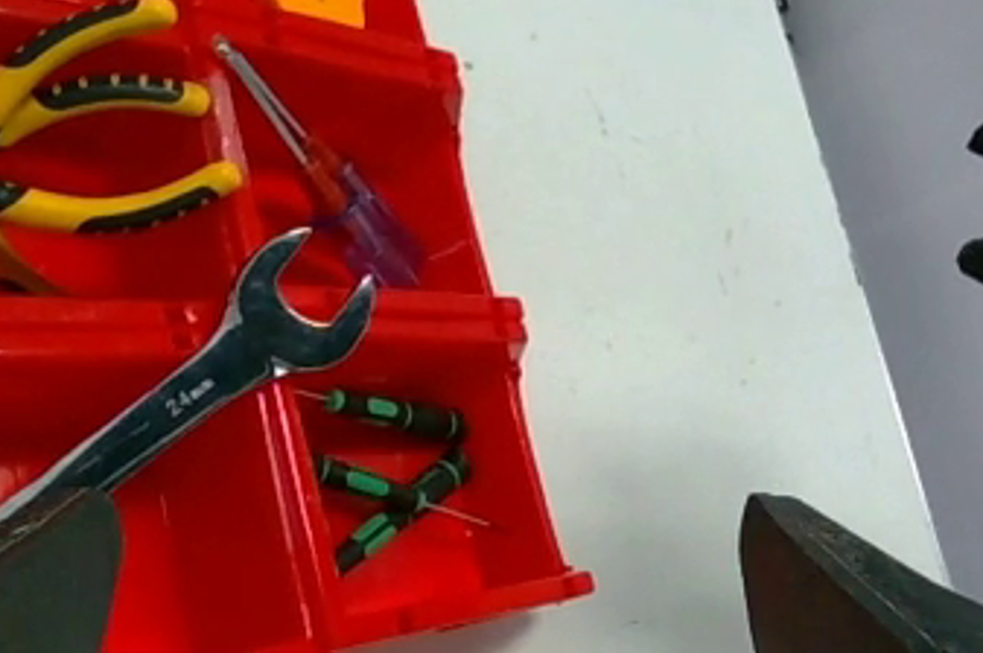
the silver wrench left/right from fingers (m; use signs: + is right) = -0.06
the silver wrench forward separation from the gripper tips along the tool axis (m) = 0.18
